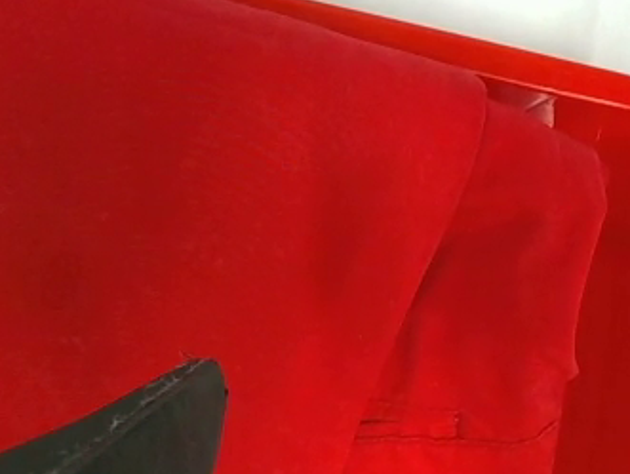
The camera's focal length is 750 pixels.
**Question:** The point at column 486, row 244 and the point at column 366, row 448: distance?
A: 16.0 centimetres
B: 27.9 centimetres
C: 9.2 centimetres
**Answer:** C

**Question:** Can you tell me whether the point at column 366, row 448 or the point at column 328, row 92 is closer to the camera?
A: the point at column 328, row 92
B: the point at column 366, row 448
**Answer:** A

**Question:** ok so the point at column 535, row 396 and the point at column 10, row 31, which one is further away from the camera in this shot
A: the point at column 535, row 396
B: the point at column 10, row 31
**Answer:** A

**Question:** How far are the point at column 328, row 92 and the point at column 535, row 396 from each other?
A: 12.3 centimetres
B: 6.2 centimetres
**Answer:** A

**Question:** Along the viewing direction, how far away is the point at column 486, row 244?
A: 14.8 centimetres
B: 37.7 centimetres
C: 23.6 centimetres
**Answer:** C

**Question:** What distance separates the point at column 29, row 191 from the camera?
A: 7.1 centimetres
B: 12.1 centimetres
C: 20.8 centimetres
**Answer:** C

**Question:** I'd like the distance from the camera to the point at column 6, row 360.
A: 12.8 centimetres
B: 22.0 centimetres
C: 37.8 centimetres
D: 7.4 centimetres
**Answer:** B

